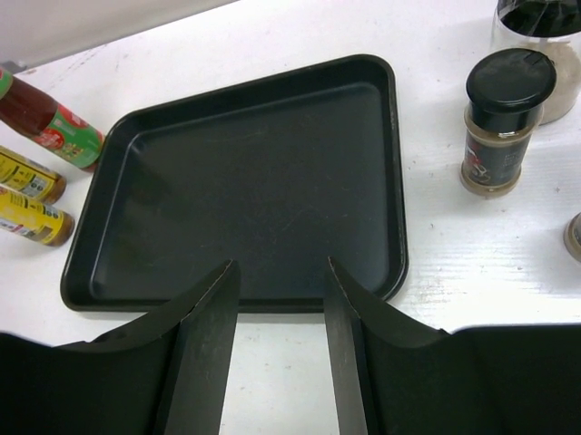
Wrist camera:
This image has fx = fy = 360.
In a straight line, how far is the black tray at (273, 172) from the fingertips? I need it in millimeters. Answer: From the fingertips, the distance to the black tray at (273, 172) comes to 210 millimeters.
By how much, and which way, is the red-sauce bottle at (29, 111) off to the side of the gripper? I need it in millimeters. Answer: Laterally, the red-sauce bottle at (29, 111) lies away from the gripper tips by 266 millimeters left.
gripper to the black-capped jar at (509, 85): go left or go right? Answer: Relative to the gripper, the black-capped jar at (509, 85) is on the right.
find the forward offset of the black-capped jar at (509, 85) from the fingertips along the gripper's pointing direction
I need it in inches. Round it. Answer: The fingertips would come level with the black-capped jar at (509, 85) after a forward move of 3 inches.
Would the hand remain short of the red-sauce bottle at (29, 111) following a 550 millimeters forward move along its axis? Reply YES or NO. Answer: NO
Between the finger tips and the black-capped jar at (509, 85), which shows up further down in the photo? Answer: In the photo, the finger tips appear further down.
